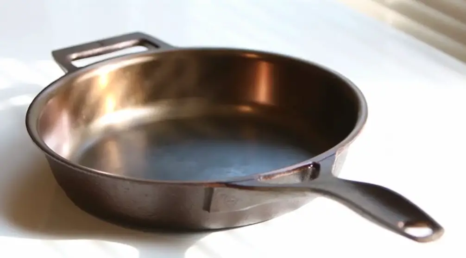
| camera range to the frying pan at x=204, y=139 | 0.855 m. |
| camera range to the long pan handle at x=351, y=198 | 0.640 m. |
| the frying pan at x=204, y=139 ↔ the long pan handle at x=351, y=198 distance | 0.239 m. |
